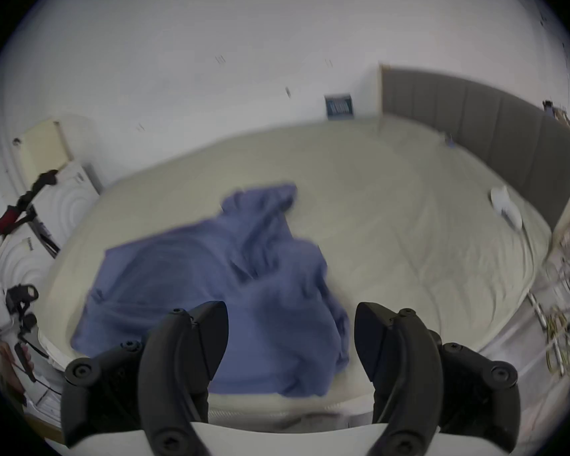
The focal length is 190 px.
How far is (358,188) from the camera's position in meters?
0.426

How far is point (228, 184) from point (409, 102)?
92.8cm

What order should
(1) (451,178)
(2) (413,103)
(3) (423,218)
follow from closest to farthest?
(3) (423,218)
(1) (451,178)
(2) (413,103)

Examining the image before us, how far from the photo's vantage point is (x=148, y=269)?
0.344 m

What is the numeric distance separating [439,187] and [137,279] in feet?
2.501

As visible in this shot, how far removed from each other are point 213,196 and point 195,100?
0.805 metres

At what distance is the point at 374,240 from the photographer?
318 mm

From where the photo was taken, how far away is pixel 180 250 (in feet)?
1.211

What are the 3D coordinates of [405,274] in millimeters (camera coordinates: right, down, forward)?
(192, 77, 258)

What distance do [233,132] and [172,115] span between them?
1.350 feet

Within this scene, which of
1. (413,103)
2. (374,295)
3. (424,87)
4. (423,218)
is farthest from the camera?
(413,103)

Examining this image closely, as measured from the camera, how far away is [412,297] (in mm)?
230

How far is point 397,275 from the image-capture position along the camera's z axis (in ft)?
0.855

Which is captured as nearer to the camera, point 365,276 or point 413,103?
point 365,276

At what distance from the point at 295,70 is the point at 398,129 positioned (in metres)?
0.667

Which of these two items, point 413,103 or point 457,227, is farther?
point 413,103

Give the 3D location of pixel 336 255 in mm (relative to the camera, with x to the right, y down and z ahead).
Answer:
(88, 48, 312)

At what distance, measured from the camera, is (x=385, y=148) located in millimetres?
546

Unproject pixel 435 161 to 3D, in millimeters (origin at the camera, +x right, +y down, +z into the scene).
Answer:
(475, -208, 444)

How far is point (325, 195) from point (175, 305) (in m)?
0.389

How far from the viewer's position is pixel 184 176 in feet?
2.201

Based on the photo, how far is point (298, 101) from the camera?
960 millimetres
